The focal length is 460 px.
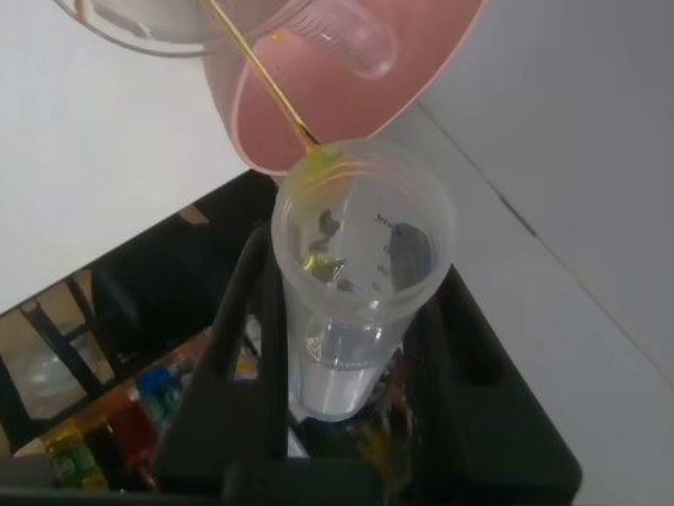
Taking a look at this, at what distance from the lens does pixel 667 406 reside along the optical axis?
374 millimetres

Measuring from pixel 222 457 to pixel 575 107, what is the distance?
0.317 m

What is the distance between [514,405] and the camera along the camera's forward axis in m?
0.075

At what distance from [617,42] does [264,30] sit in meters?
0.209

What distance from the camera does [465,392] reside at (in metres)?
0.077

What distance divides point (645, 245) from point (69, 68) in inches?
14.06

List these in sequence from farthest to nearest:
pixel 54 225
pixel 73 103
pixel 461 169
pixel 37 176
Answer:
pixel 461 169
pixel 54 225
pixel 37 176
pixel 73 103

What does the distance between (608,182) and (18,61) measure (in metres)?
0.341

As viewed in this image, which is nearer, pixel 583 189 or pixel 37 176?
pixel 37 176

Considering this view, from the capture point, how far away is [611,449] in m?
0.420

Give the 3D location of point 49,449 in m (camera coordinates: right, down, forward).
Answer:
(-0.497, 0.339, 0.743)

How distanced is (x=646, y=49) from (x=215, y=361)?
27.9 centimetres

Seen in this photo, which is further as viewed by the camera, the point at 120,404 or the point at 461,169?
the point at 120,404

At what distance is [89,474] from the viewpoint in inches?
30.13

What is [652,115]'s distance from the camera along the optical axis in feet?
0.875

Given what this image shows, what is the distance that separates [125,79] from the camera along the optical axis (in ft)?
0.737

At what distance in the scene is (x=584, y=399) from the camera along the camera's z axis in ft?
1.404

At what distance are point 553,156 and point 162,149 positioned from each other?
0.901 feet

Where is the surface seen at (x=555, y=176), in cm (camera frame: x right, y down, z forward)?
(16.1, -5.7, 35.0)

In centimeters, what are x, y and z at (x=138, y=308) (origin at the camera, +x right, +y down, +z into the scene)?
(-38.7, 10.8, 85.7)

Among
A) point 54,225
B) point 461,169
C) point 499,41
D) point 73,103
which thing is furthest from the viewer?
point 461,169

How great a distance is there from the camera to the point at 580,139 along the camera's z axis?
1.031 ft
